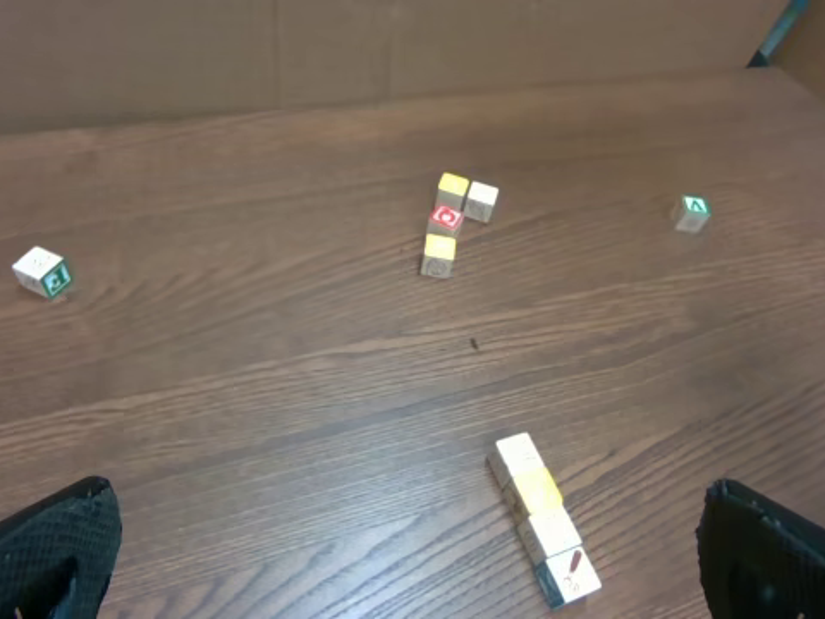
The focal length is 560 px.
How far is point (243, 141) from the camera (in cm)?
66.6
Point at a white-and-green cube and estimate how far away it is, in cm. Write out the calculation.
Pixel: (42, 269)
Opposite edges: (26, 253), (60, 292)
Span in the image = sqrt((60 - 26)^2 + (292 - 253)^2) = 52 px
Actual span ≈ 4.3 cm
Depth = focal length * actual span / span in the image = 560 * 4.3 / 52 = 46.3 cm
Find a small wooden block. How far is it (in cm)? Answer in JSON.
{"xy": [480, 200], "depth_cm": 61.3}
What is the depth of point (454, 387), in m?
0.499
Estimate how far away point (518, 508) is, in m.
0.423
